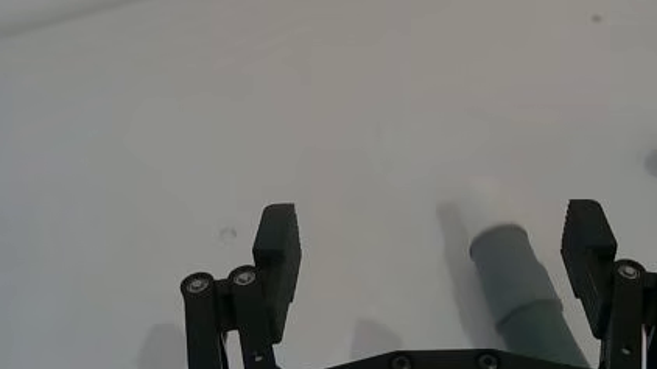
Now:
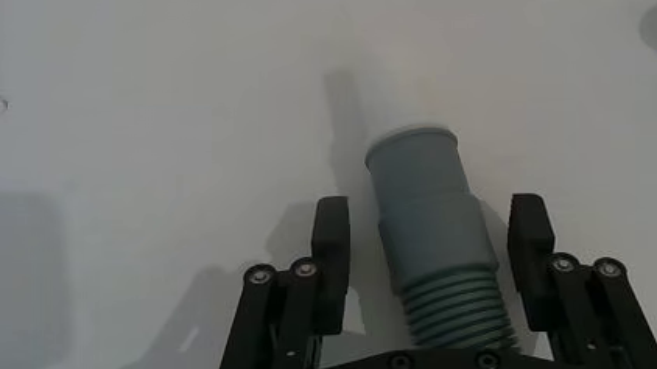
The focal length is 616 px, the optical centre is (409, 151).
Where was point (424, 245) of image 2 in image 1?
[517, 325]
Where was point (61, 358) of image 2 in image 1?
out of view
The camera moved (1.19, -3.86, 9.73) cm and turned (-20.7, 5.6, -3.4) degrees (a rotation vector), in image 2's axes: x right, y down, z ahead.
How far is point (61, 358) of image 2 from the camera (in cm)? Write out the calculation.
Match in image 1: out of view, so can't triangulate
Estimated depth ≈ 14.3 cm
